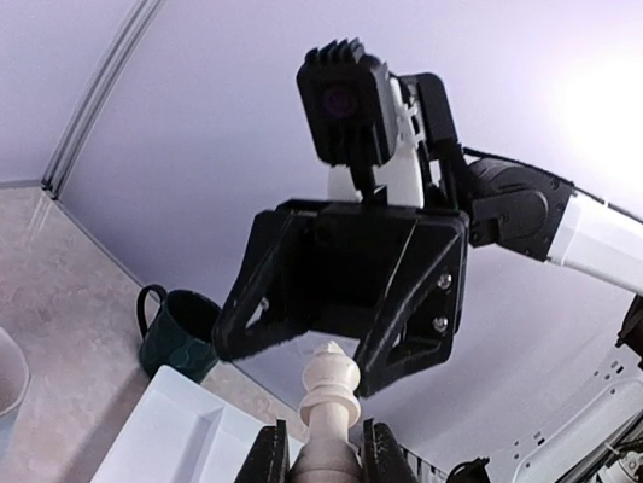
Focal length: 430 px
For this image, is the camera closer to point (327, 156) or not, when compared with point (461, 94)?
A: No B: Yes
B
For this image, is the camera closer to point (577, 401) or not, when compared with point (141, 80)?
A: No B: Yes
B
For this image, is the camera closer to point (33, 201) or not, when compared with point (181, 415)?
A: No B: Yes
A
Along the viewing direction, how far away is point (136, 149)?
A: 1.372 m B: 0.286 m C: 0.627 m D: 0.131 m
C
